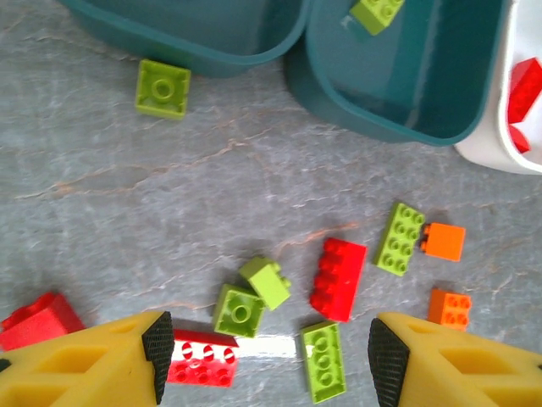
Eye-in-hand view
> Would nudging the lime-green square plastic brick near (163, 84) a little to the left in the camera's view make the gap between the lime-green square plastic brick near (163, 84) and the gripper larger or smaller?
larger
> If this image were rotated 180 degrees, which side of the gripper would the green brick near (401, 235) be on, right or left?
left
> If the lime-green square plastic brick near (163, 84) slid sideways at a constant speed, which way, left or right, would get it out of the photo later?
right
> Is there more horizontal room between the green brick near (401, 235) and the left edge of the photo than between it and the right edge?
yes
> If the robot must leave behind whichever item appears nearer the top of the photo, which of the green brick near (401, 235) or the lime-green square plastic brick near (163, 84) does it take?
the green brick
